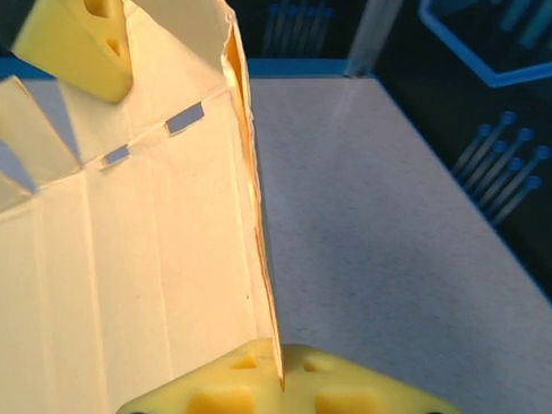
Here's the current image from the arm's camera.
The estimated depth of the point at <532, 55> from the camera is 23.3 inches.
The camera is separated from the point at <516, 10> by 23.9 inches.
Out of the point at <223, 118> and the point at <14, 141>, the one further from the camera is the point at <14, 141>.
